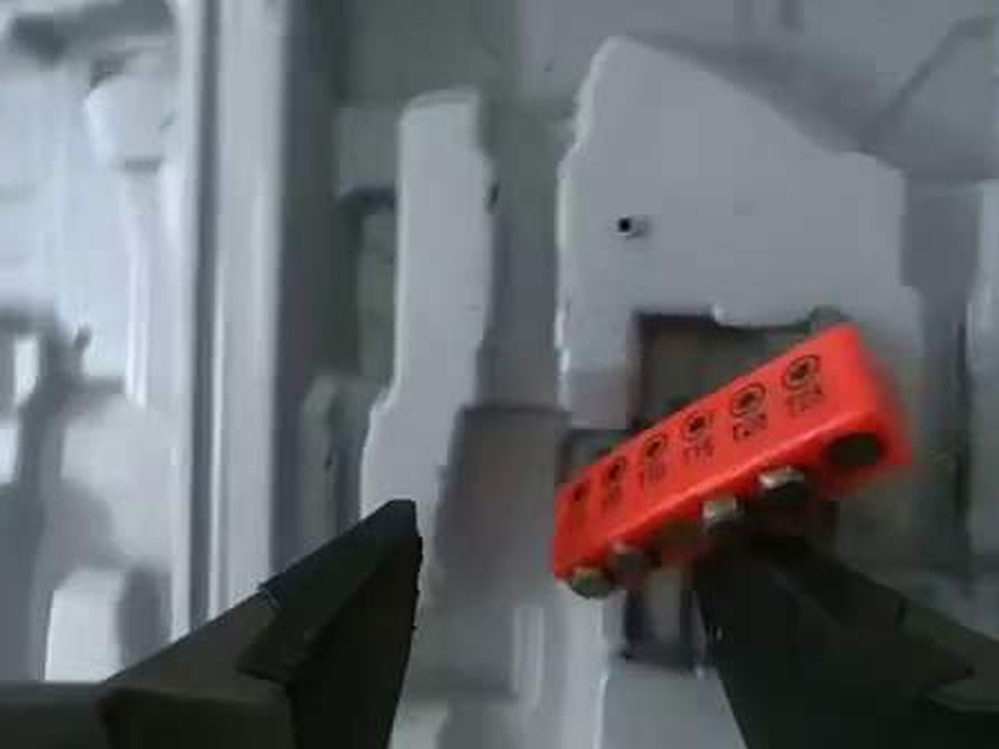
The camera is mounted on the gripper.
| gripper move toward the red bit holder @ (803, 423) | Right by 0.026 metres / up by 0.026 metres / back by 0.020 metres. |
